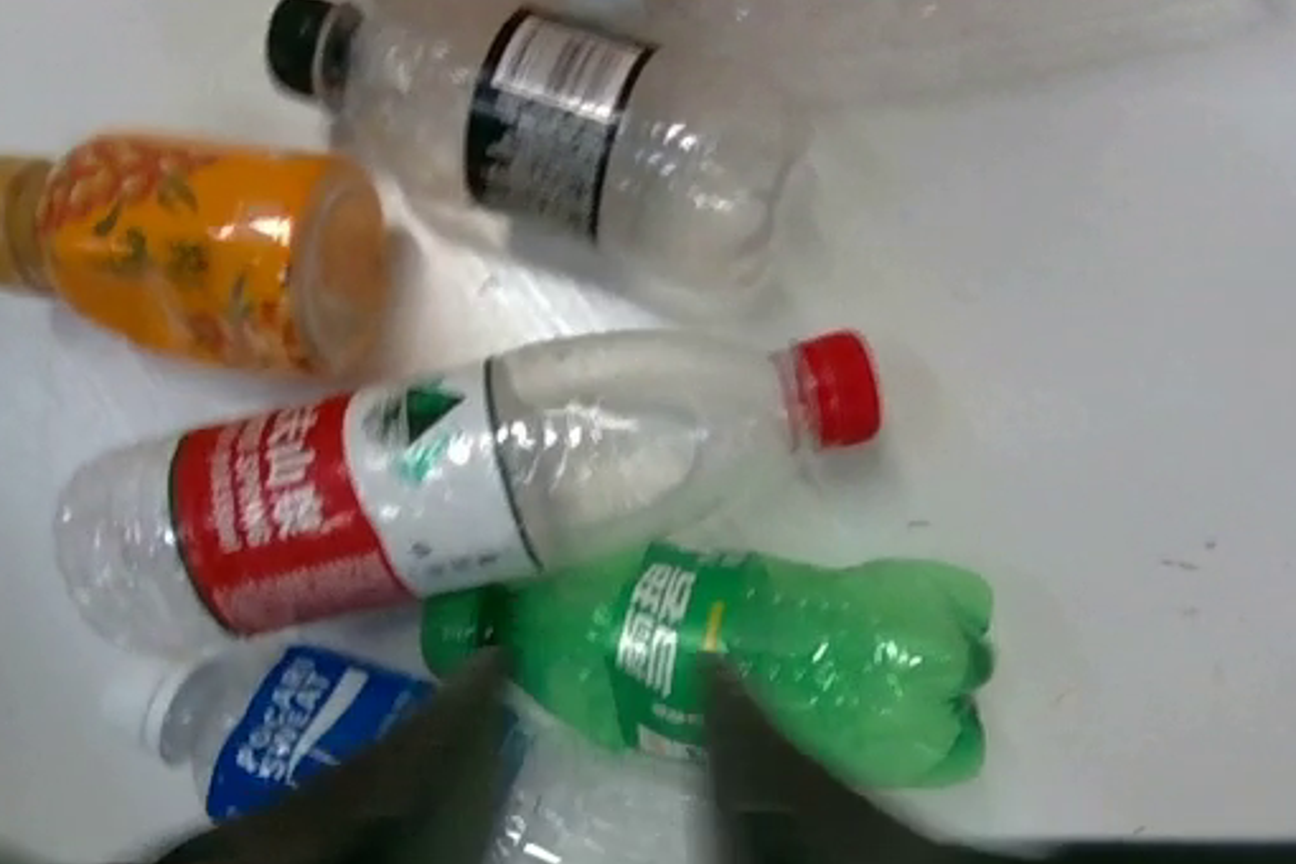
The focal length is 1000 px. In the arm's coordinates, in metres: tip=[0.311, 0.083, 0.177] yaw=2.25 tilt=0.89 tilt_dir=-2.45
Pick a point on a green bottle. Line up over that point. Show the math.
Green bottle: at (865, 659)
Going straight down, the gripper lands at: (625, 626)
Gap right in the image ≈ 0.060 m
Gap up in the image ≈ -0.007 m
Image right, in the arm's axes = (cos(yaw), sin(yaw)) = (cos(2.25), sin(2.25)) = (-0.628, 0.778)
Image up, in the arm's axes = (-sin(yaw), cos(yaw)) = (-0.778, -0.628)
Move = gap right × image right + gap up × image up = 0.060 × (-0.628, 0.778) + (-0.007) × (-0.778, -0.628) = (-0.032, 0.051) m
New position = tip + move = (0.311, 0.083) + (-0.032, 0.051) = (0.279, 0.134) m
Distance to move = √((-0.032)² + 0.051²) = 0.060 m
Lined up before moving (within 0.02 m)? 0.060 ≥ 0.02, so no
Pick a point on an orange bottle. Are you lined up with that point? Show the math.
Orange bottle: at (240, 257)
Going straight down, the gripper lands at: (625, 626)
Gap right in the image ≈ -0.102 m
Gap up in the image ≈ 0.097 m
Image right, in the arm's axes = (cos(yaw), sin(yaw)) = (cos(2.25), sin(2.25)) = (-0.628, 0.778)
Image up, in the arm's axes = (-sin(yaw), cos(yaw)) = (-0.778, -0.628)
Move = gap right × image right + gap up × image up = -0.102 × (-0.628, 0.778) + 0.097 × (-0.778, -0.628) = (-0.011, -0.140) m
New position = tip + move = (0.311, 0.083) + (-0.011, -0.140) = (0.300, -0.057) m
Distance to move = √((-0.011)² + (-0.140)²) = 0.140 m
Lined up (within 0.02 m)? 0.140 ≥ 0.02, so no
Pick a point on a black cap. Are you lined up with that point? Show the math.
Black cap: at (313, 29)
Going straight down, the gripper lands at: (625, 626)
Gap right in the image ≈ -0.091 m
Gap up in the image ≈ 0.169 m
Image right, in the arm's axes = (cos(yaw), sin(yaw)) = (cos(2.25), sin(2.25)) = (-0.628, 0.778)
Image up, in the arm's axes = (-sin(yaw), cos(yaw)) = (-0.778, -0.628)
Move = gap right × image right + gap up × image up = -0.091 × (-0.628, 0.778) + 0.169 × (-0.778, -0.628) = (-0.074, -0.177) m
New position = tip + move = (0.311, 0.083) + (-0.074, -0.177) = (0.237, -0.094) m
Distance to move = √((-0.074)² + (-0.177)²) = 0.192 m
Lined up (within 0.02 m)? 0.192 ≥ 0.02, so no
